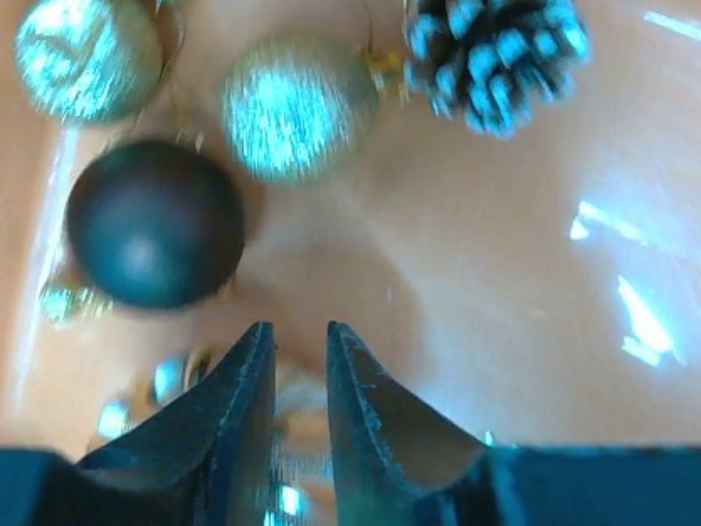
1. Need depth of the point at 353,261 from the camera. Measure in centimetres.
19.5 centimetres
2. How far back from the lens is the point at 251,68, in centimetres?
14.7 centimetres
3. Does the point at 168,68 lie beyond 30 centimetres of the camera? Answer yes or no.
no
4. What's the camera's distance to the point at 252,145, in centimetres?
15.1 centimetres
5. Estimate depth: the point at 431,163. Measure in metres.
0.181 metres
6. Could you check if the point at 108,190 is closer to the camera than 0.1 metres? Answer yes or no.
no
